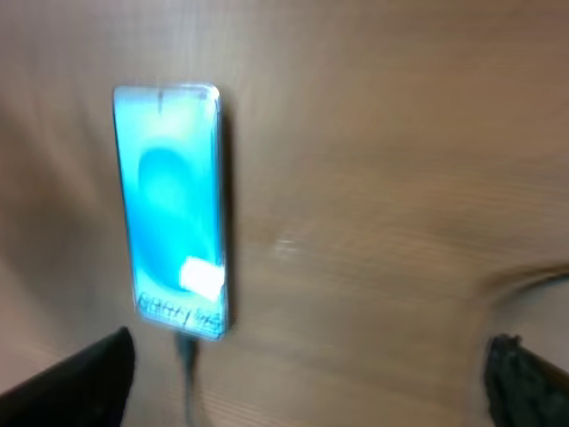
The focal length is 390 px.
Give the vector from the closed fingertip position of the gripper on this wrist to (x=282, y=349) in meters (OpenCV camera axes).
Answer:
(-0.007, 0.051, 0.148)

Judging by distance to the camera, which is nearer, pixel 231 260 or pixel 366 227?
pixel 366 227

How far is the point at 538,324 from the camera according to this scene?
7.06 inches

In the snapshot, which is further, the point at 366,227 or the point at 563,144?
the point at 366,227

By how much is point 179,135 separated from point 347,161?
0.094 meters

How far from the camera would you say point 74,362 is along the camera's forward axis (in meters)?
0.077

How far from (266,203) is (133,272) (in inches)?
4.32

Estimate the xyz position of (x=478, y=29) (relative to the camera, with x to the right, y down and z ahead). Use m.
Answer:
(0.082, -0.078, 0.155)

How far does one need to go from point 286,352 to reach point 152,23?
20.6cm

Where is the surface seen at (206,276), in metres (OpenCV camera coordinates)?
(-0.046, 0.038, 0.236)

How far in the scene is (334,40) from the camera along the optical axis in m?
0.179

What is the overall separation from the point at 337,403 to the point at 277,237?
0.113m

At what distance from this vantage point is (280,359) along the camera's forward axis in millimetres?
246

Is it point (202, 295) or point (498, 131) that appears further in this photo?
point (202, 295)

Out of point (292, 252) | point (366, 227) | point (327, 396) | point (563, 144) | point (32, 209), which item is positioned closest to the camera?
point (563, 144)

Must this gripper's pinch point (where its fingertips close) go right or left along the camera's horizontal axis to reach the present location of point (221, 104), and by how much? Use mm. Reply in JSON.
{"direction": "left", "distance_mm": 40}

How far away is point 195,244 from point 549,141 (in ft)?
0.621

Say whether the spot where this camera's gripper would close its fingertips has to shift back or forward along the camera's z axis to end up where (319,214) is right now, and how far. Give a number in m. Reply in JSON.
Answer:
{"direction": "forward", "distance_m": 0.112}

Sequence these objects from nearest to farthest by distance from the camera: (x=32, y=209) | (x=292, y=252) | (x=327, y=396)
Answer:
1. (x=292, y=252)
2. (x=327, y=396)
3. (x=32, y=209)

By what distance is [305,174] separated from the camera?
203 mm

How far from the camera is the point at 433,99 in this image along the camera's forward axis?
16.9 cm

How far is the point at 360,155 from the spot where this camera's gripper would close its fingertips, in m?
0.118

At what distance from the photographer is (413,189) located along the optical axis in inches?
7.25

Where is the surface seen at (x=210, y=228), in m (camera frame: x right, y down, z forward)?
(-0.042, 0.008, 0.224)

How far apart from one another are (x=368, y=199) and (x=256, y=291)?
9.1cm

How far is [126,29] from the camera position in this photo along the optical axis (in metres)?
0.219

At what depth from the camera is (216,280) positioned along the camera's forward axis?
234 mm
